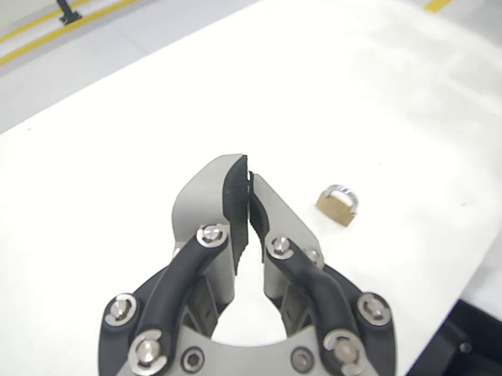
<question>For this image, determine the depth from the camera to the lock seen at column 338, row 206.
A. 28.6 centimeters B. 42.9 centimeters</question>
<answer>A</answer>
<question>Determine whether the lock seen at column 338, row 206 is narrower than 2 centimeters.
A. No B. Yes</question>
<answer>A</answer>
